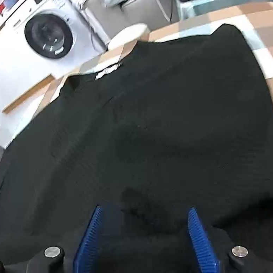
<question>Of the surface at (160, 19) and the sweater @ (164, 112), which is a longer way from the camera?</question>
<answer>My answer is the surface at (160, 19).</answer>
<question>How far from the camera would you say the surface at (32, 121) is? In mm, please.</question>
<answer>Depth: 476 mm.</answer>
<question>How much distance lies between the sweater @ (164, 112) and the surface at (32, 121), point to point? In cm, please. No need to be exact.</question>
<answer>Just about 36 cm.</answer>
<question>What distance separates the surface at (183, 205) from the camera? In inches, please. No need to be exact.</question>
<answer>It's roughly 7 in from the lens.</answer>
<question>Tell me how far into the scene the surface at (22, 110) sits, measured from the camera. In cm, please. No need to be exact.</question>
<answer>253 cm.</answer>
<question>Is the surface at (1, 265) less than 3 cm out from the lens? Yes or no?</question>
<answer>No</answer>
